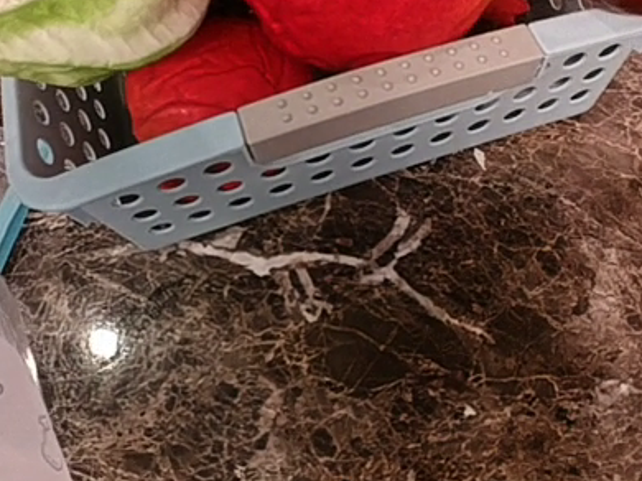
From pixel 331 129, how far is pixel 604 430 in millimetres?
144

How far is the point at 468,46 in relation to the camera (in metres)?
0.133

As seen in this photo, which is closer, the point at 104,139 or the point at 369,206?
the point at 104,139

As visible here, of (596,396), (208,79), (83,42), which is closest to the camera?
(83,42)

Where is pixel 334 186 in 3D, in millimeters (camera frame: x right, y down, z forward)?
(5, -19, 206)

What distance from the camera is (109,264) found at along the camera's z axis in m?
0.216

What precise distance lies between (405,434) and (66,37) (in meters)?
0.160

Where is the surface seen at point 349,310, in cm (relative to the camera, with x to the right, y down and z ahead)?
(1.0, 2.5, 20.1)

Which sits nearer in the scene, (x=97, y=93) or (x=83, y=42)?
(x=83, y=42)

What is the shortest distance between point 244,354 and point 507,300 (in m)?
0.098

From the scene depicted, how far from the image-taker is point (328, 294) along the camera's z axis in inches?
8.03

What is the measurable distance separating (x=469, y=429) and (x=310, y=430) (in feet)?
0.184

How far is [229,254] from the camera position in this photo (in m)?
0.212

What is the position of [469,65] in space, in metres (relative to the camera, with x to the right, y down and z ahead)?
(0.037, -0.043, 0.133)

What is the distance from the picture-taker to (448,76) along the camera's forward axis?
0.132m

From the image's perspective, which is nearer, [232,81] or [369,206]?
[232,81]

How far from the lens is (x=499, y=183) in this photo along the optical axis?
0.693ft

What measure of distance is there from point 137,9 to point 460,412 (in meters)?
0.161

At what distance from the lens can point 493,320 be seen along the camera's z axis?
0.642 ft

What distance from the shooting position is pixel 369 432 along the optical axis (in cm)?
18.7

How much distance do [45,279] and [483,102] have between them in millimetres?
183

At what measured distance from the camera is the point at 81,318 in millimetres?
210

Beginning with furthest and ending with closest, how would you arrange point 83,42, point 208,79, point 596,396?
point 596,396, point 208,79, point 83,42
